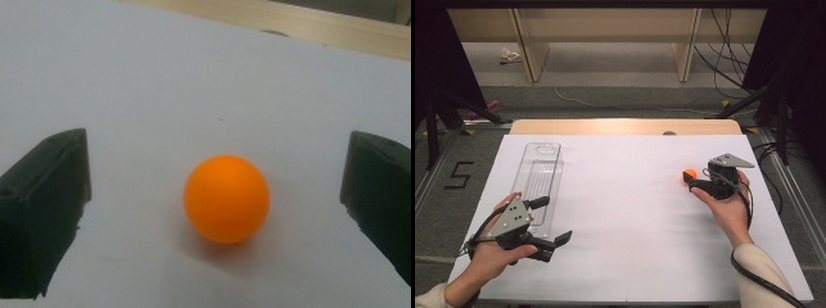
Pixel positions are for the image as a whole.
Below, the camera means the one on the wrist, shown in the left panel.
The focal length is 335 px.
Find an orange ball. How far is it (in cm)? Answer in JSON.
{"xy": [226, 198], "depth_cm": 14.5}
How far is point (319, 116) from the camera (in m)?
0.222
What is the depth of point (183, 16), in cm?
31.5
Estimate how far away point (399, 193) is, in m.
0.074
